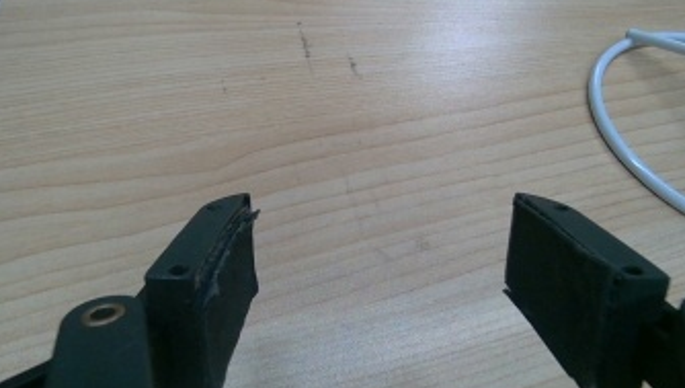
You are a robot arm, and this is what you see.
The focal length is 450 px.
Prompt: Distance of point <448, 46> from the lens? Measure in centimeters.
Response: 23.5

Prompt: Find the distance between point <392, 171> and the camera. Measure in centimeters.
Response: 18.6

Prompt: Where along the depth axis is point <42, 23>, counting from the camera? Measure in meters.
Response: 0.222

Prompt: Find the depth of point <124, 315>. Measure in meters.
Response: 0.065

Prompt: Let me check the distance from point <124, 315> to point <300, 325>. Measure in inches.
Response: 3.5

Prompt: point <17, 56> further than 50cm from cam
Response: nope

